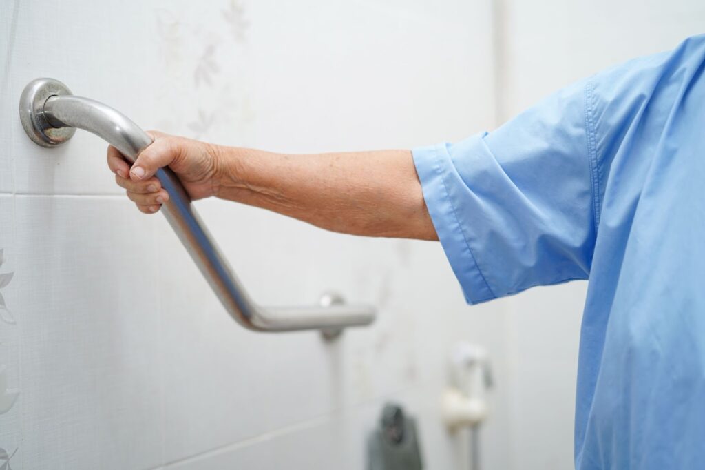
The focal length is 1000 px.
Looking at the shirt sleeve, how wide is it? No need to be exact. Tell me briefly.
The shirt sleeve: about 202 millimetres.
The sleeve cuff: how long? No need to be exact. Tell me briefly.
close to 168 millimetres
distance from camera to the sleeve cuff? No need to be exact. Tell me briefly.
The depth is 1017 millimetres.
